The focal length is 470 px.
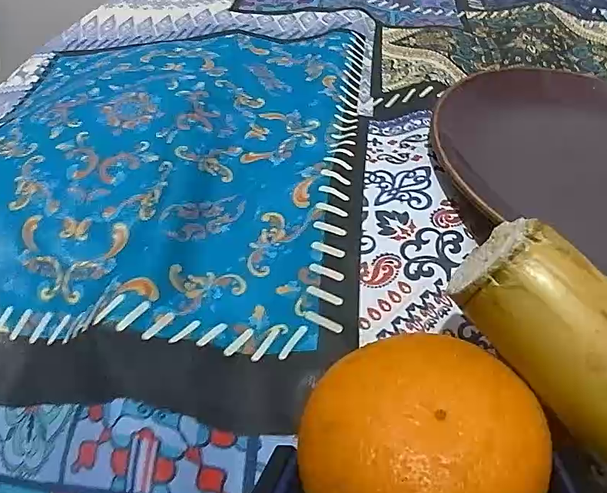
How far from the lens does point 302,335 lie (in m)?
0.158

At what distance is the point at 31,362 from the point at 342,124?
0.604 ft

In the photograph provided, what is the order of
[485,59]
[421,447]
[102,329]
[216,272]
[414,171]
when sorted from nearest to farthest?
[421,447], [102,329], [216,272], [414,171], [485,59]

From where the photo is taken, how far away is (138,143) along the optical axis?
221mm

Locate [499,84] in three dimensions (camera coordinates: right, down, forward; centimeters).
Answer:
(10.6, -9.8, 24.5)

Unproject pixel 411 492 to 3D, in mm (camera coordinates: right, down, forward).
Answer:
(19, 47, 79)

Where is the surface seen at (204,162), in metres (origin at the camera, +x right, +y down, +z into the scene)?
(-0.047, -0.040, 0.218)

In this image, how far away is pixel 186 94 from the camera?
0.248m

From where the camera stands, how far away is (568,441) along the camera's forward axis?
93 millimetres

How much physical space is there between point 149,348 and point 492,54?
30.7 cm

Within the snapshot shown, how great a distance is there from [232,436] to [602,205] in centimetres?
18.5

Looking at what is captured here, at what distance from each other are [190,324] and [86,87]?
0.181m

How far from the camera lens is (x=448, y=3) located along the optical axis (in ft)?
1.289

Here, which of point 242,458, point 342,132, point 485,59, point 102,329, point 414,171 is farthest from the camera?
point 485,59

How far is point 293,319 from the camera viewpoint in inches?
6.42

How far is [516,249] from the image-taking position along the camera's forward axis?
100mm

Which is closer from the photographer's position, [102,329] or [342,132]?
[102,329]

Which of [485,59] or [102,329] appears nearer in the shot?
[102,329]

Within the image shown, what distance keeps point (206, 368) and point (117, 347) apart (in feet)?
0.104

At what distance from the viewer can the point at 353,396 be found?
96 millimetres

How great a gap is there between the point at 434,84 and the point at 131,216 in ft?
0.616

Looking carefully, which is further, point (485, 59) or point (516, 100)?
point (485, 59)

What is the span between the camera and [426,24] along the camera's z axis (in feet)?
1.174
